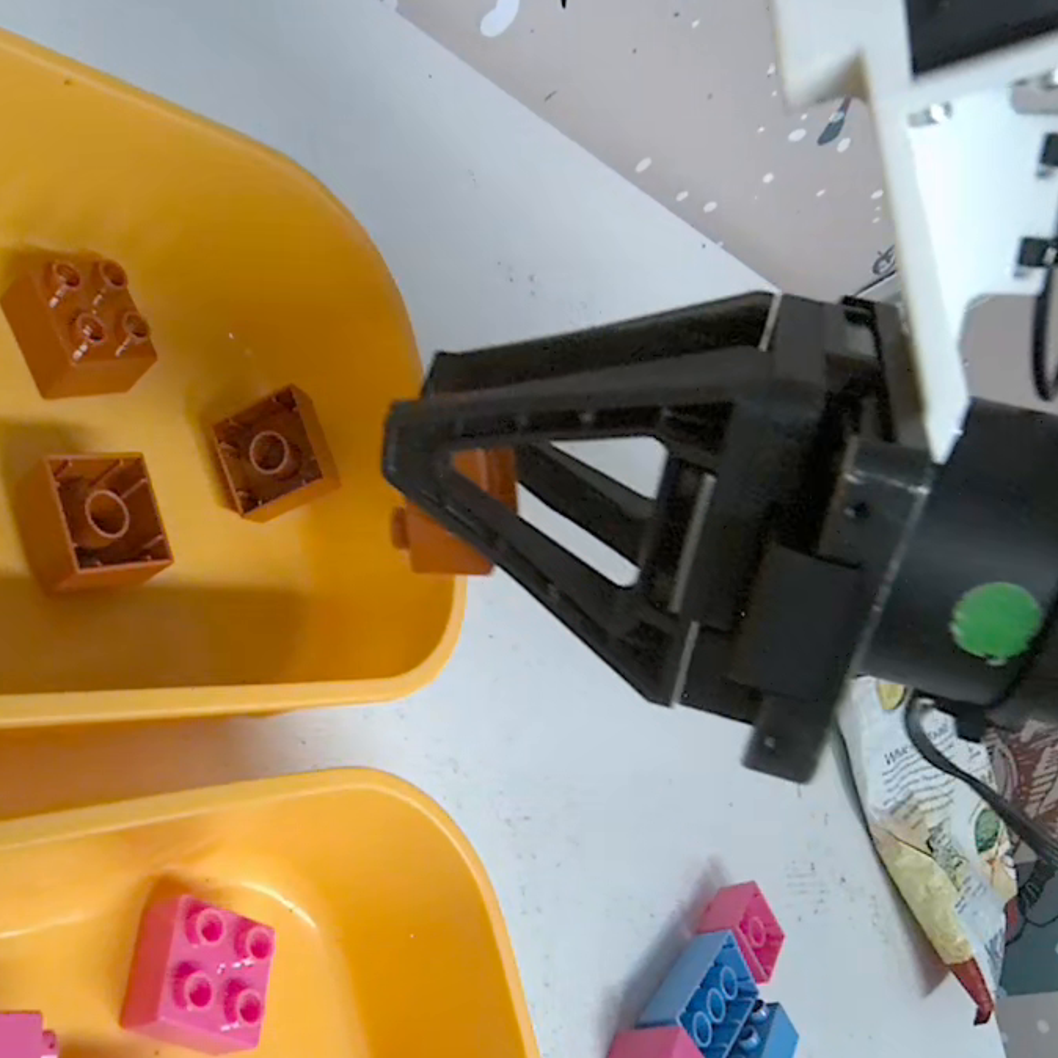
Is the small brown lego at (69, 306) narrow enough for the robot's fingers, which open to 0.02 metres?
no

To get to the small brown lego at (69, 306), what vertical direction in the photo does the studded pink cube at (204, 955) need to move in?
up

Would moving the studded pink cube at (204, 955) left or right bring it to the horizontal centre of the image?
right

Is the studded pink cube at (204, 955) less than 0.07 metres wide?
yes

